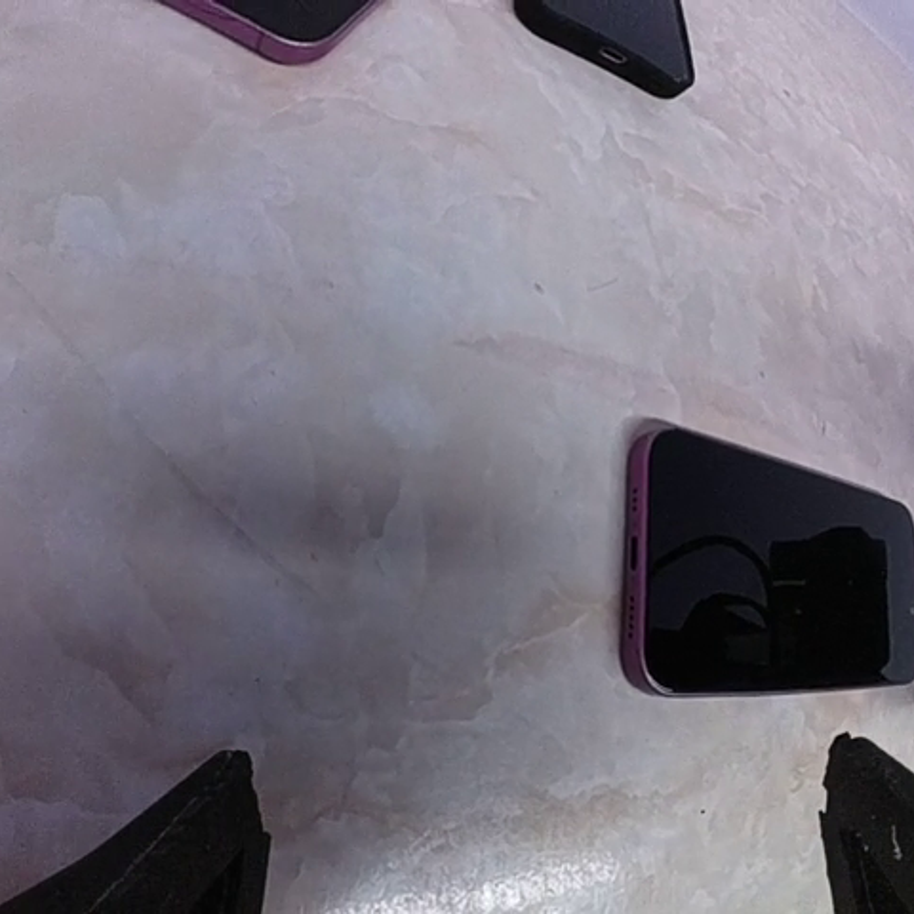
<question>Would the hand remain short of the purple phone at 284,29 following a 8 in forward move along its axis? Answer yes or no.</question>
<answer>no</answer>
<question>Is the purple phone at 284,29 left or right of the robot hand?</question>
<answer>left</answer>
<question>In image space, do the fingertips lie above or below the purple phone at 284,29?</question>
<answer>below</answer>
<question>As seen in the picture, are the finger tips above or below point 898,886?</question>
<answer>above</answer>
